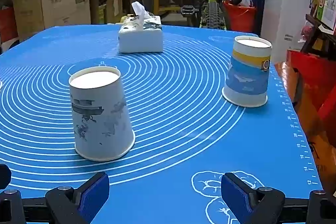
Measured along its longest side, the ink painting near column 101, row 116 is about 9.7 cm.
The ink painting near column 101, row 116 appears at a camera distance of 22.0 cm.
A gripper closing on the ink painting near column 101, row 116 needs an opening of about 5.5 cm.
The camera sees the tissue box near column 141, row 37 at a depth of 47.5 cm.
